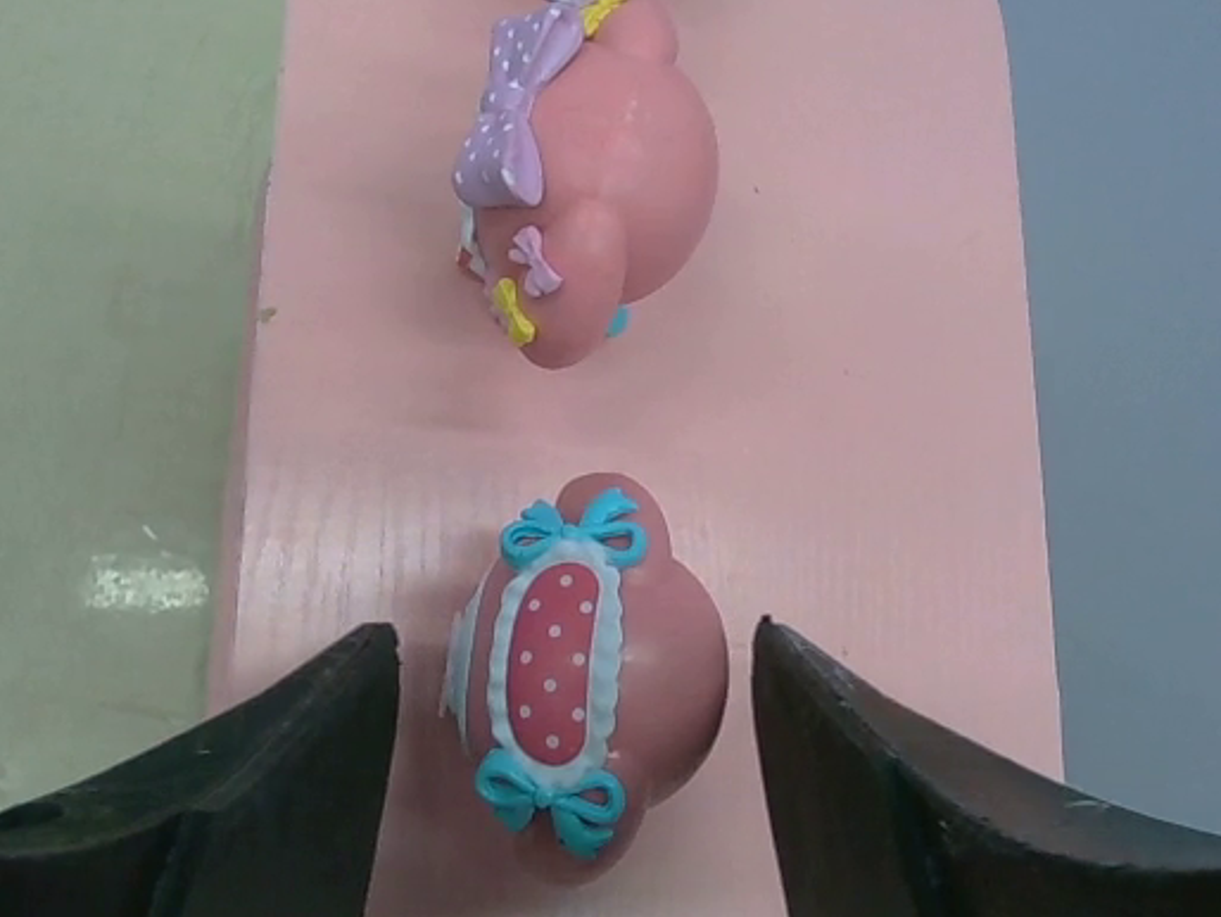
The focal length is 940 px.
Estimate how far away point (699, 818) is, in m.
0.176
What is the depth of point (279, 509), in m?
0.161
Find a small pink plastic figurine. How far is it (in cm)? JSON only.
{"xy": [590, 656], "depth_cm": 11.6}
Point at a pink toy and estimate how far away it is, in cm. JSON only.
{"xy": [590, 153], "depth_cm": 13.0}
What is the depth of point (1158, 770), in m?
0.464
